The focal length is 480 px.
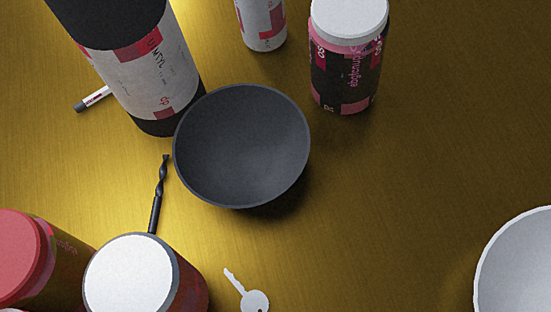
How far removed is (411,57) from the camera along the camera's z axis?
54.1cm

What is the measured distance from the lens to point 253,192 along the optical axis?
0.482 m

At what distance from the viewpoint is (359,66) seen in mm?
434

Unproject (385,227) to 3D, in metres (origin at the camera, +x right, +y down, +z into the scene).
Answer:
(0.106, 0.068, 0.463)

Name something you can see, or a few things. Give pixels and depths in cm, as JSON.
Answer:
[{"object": "bowl", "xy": [240, 145], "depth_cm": 51.0}, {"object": "jar", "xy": [347, 43], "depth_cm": 40.8}, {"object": "key", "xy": [250, 300], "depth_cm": 44.3}, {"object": "can", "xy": [144, 289], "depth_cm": 34.9}]

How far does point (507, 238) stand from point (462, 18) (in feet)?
0.889

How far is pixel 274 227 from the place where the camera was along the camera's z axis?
1.552 ft

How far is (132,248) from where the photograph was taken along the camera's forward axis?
36.3cm

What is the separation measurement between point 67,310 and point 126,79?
20.7 cm

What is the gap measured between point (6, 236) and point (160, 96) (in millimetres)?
178

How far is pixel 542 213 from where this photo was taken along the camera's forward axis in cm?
40.2

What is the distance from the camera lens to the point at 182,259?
38.6cm

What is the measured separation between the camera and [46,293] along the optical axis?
0.370 meters

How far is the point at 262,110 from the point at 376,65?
128 mm

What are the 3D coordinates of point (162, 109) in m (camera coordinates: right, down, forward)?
(-0.112, -0.046, 0.477)
